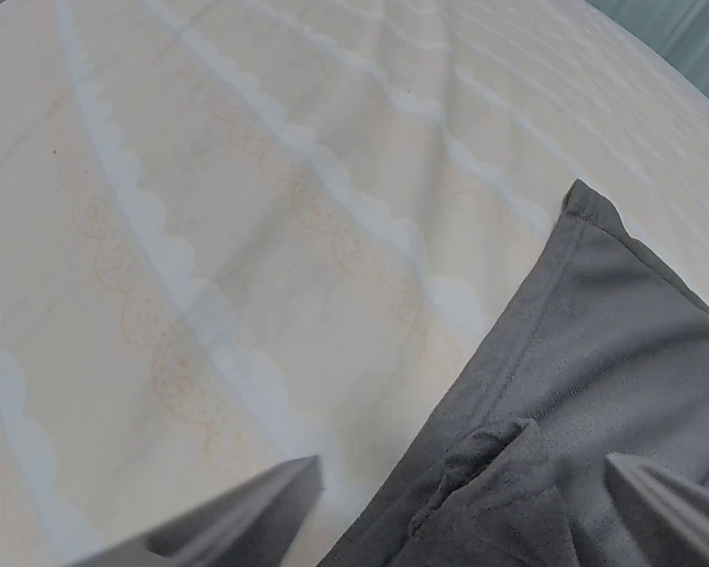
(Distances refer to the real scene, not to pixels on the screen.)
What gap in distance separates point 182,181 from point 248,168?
2.9cm

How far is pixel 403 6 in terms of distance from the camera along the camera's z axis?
29.7cm

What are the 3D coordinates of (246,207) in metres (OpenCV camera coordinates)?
(-0.045, -0.031, 0.143)

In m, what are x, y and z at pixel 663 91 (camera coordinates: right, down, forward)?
(0.504, -0.350, 0.389)

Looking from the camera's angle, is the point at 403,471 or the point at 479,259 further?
the point at 479,259

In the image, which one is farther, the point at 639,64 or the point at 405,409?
the point at 639,64

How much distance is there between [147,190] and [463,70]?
0.23 metres

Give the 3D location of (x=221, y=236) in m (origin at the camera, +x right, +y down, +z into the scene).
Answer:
(-0.052, -0.018, 0.135)

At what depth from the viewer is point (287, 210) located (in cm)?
14.5

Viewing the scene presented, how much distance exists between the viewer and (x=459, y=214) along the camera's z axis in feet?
0.51

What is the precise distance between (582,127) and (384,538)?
0.31 meters

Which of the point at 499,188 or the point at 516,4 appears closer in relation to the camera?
the point at 499,188

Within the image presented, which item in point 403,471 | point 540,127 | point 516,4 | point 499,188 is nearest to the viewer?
point 403,471

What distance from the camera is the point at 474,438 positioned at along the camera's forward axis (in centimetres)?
10.3

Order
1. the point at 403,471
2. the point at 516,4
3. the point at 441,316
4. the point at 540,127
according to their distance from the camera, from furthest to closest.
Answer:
the point at 516,4 → the point at 540,127 → the point at 441,316 → the point at 403,471

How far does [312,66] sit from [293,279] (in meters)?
0.15

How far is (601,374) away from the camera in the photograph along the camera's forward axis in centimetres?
12.0

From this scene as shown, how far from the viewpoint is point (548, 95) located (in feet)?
0.80

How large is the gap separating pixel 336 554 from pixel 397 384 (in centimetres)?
5.7

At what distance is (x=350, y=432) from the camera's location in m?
0.10

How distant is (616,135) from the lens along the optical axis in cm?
23.6

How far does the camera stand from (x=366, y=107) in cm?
18.7

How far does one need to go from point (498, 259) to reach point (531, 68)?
0.25 meters
